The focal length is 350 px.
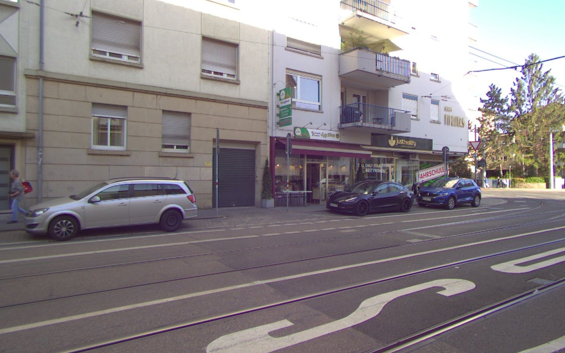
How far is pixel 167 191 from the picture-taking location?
1031cm

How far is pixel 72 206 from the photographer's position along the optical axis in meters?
8.88

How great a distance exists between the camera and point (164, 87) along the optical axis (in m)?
13.8

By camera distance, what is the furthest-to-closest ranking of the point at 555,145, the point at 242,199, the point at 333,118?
the point at 555,145
the point at 333,118
the point at 242,199

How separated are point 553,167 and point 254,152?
56704mm

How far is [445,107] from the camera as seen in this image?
24.7 metres

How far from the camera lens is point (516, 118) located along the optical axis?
188ft

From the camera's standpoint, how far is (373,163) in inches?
857

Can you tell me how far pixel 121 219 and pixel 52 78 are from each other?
5.99m

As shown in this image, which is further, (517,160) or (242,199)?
(517,160)

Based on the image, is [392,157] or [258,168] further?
[392,157]

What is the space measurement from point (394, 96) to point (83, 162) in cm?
1741

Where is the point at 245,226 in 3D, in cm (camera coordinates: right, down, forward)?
(-115, 148, 1083)

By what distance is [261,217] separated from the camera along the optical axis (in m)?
13.0

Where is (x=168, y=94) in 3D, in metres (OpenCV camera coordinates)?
(-4.58, -3.19, 14.03)

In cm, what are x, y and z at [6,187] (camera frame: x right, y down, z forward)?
(-916, 36, 1161)

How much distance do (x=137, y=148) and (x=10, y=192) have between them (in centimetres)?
417

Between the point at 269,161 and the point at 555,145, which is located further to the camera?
the point at 555,145

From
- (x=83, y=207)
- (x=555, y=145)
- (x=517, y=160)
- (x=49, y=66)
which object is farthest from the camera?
(x=517, y=160)

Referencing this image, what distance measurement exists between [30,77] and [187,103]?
17.4ft

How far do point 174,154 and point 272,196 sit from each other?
4943 mm

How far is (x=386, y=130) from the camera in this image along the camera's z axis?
69.3 feet

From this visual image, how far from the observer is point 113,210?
9.45 m
